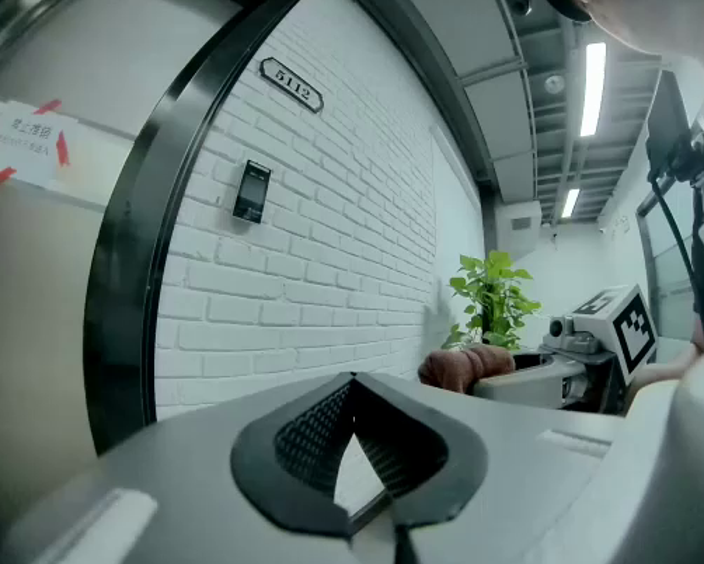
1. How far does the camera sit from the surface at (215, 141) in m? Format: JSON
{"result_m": 0.40}
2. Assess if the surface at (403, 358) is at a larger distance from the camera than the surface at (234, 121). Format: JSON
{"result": true}
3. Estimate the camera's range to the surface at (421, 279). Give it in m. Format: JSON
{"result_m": 1.21}
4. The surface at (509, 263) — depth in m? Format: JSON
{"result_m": 1.22}
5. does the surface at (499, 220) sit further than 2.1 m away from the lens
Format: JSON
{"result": true}
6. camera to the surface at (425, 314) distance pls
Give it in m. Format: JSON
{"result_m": 1.25}
